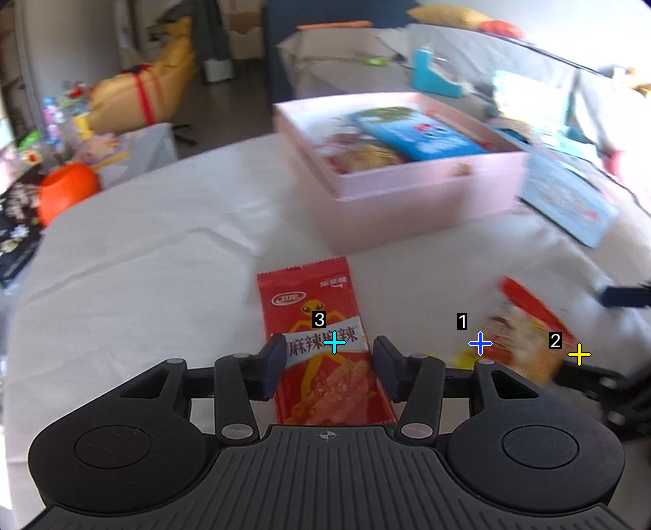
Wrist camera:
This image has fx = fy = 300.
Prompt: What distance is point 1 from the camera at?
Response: 6.6 inches

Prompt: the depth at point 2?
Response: 6.2 inches

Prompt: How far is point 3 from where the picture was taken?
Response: 6.2 inches

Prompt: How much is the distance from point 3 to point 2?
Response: 7.1 inches

